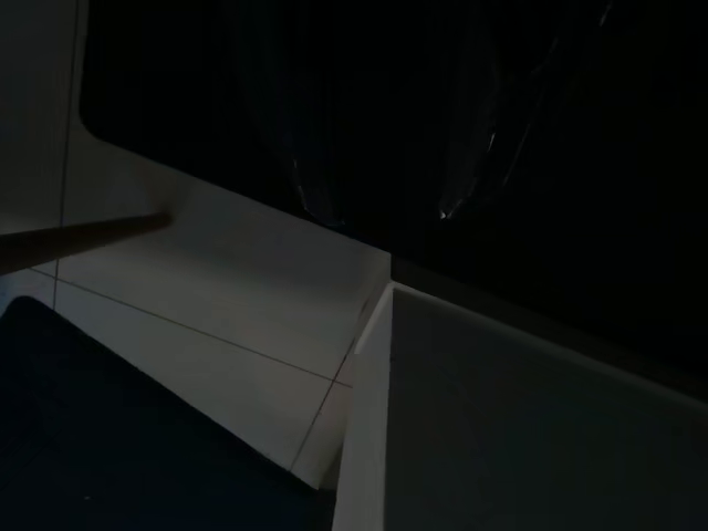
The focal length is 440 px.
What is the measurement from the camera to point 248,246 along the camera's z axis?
800mm

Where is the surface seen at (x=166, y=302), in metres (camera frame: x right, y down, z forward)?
(-0.367, 0.059, 0.845)

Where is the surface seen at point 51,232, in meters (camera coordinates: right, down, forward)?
(-0.386, -0.049, 0.551)

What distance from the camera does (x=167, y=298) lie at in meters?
0.841

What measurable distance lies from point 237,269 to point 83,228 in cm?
26.1

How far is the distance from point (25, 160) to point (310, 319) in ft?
1.995

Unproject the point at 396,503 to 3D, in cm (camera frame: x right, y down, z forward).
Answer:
(3.3, 19.4, 36.6)

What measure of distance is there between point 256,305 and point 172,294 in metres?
0.164

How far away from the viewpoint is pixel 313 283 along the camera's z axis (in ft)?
2.680

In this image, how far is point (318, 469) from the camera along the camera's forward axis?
3.233ft

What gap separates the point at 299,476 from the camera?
3.280ft

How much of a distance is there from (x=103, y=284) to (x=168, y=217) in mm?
202

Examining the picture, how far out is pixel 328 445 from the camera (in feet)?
3.108

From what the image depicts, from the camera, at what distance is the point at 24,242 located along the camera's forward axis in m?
0.502

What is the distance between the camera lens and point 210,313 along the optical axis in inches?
33.28

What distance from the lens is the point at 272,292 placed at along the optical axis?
32.50 inches

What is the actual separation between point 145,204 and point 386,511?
69.0 centimetres

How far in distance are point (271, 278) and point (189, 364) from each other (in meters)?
0.260
